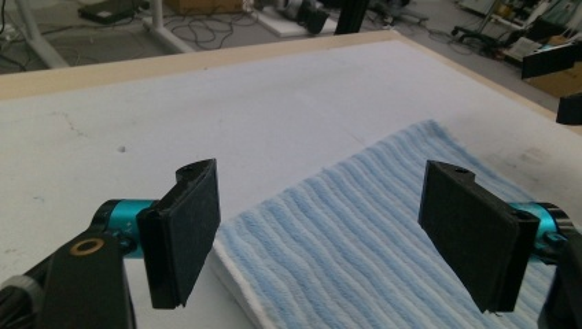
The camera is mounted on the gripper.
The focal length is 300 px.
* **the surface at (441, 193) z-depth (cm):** 9.1
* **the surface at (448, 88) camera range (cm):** 43.9
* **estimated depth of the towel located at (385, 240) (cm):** 21.1
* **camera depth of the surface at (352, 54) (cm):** 45.9
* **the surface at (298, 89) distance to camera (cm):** 34.2
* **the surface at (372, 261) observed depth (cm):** 19.6
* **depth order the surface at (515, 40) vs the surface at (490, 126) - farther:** surface at (515, 40)
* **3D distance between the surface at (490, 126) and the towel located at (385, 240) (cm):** 26.9
